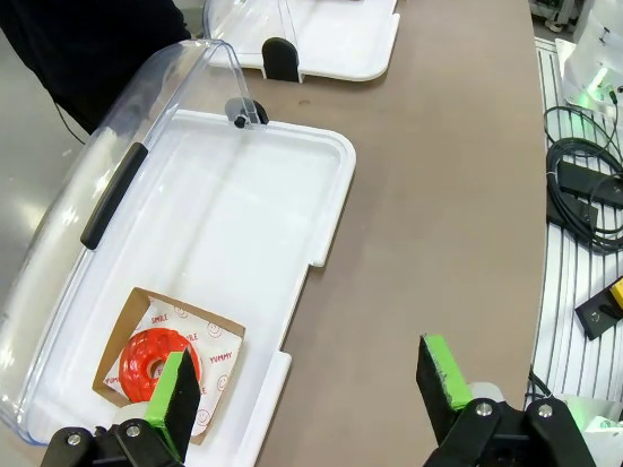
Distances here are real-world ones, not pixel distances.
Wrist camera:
Q: How far would I have to move to get from the point at (x=200, y=248) to the point at (x=68, y=271) in a straight line?
A: Around 20.3 centimeters, point to point.
Q: I'd like the distance from the camera to the point at (x=594, y=186).
A: I'd say 61.8 centimeters.
Q: What distance is the point at (x=148, y=143) from the camera at?
A: The depth is 32.0 centimeters.
Q: In terms of distance to the camera, which is greater: the point at (x=534, y=259) or the point at (x=379, y=158)?
A: I'd go with the point at (x=379, y=158).
Q: If I'm looking through this camera, how far away is the point at (x=200, y=248)?
A: Its depth is about 47.5 centimeters.
Q: Between the point at (x=534, y=259) and the point at (x=379, y=158), how far is it?
A: Around 23.2 centimeters.
Q: How far does the camera sit from the point at (x=68, y=271)?
A: It's about 28.1 centimeters away.
